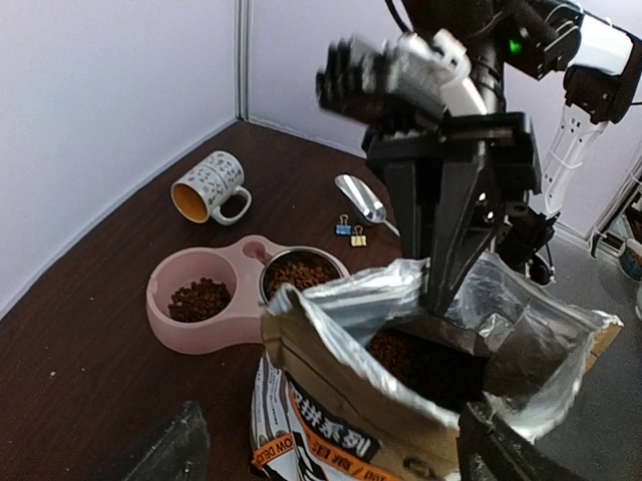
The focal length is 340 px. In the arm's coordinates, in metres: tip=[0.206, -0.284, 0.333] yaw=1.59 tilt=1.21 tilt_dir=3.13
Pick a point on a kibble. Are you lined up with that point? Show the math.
Kibble: at (197, 303)
Where the gripper would land if lowered straight down: below the image
Gap right in the image ≈ -0.167 m
Gap up in the image ≈ 0.235 m
Image right, in the arm's axes = (cos(yaw), sin(yaw)) = (cos(1.59), sin(1.59)) = (-0.019, 1.000)
Image up, in the arm's axes = (-sin(yaw), cos(yaw)) = (-1.000, -0.019)
Move = gap right · image right + gap up · image up = -0.167 · (-0.019, 1.000) + 0.235 · (-1.000, -0.019) = (-0.232, -0.171) m
Target = tip + move = (0.206, -0.284) + (-0.232, -0.171) = (-0.026, -0.455) m
Distance to move = √((-0.232)² + (-0.171)²) = 0.288 m
Lined up (within 0.02 m)? 0.288 ≥ 0.02, so no
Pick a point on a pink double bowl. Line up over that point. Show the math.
Pink double bowl: at (239, 265)
Where the gripper would land if lowered straight down: below the image
Gap right in the image ≈ -0.111 m
Gap up in the image ≈ 0.286 m
Image right, in the arm's axes = (cos(yaw), sin(yaw)) = (cos(1.59), sin(1.59)) = (-0.019, 1.000)
Image up, in the arm's axes = (-sin(yaw), cos(yaw)) = (-1.000, -0.019)
Move = gap right · image right + gap up · image up = -0.111 · (-0.019, 1.000) + 0.286 · (-1.000, -0.019) = (-0.284, -0.116) m
Target = tip + move = (0.206, -0.284) + (-0.284, -0.116) = (-0.078, -0.400) m
Distance to move = √((-0.284)² + (-0.116)²) = 0.307 m
Lined up before the move (within 0.02 m)? 0.307 ≥ 0.02, so no
